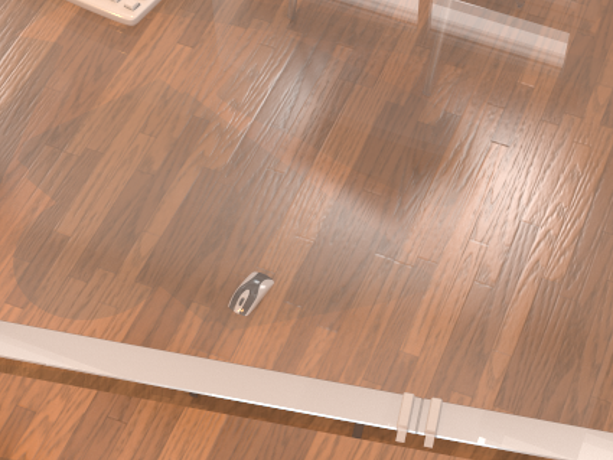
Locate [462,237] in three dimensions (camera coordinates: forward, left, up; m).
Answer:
(1.90, -0.23, -0.01)

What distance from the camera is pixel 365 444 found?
2526 millimetres

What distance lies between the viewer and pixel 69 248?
74.9 inches

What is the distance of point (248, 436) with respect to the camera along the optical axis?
254 cm

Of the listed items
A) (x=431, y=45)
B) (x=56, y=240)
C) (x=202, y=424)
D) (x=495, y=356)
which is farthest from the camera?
(x=202, y=424)

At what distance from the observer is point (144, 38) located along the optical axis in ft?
7.05

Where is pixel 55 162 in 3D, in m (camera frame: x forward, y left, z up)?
(2.00, 0.38, 0.10)

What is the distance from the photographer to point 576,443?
5.56 feet

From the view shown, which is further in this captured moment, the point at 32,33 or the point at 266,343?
the point at 32,33

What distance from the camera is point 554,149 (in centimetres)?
200

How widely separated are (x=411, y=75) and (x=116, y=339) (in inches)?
25.9

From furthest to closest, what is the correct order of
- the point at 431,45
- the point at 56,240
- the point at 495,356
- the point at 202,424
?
the point at 202,424 > the point at 431,45 > the point at 56,240 > the point at 495,356

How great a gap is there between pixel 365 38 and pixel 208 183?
392 millimetres

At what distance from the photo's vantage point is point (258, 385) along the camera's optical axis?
1759mm

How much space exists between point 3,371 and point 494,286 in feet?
2.32

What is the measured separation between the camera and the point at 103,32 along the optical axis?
2157 mm

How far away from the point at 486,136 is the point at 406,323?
37cm

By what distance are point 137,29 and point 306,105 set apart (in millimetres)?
326

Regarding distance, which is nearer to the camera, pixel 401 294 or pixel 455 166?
pixel 401 294

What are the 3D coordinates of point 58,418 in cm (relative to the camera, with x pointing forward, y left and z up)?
(258, 49, -38)

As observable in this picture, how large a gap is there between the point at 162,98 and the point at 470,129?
0.49m

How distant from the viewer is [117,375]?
1.78 meters

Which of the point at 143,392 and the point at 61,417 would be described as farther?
the point at 61,417
